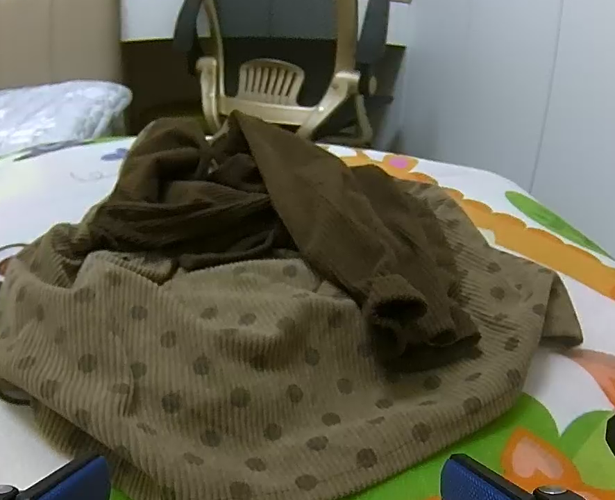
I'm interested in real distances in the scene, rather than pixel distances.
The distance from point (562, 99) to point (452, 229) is 0.81 m.
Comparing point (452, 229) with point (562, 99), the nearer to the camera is point (452, 229).
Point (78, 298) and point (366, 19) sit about 1.18 m from each other.
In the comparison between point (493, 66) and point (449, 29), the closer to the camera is point (493, 66).
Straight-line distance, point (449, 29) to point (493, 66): 0.26 m.
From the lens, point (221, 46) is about 1.42 m away.
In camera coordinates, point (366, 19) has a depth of 1.21 m.
